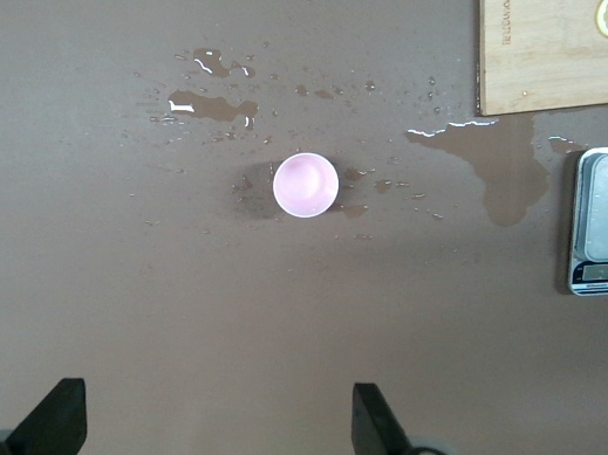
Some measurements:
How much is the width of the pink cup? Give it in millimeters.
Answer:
80 mm
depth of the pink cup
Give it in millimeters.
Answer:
589 mm
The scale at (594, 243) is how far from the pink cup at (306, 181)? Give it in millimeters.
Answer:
393 mm
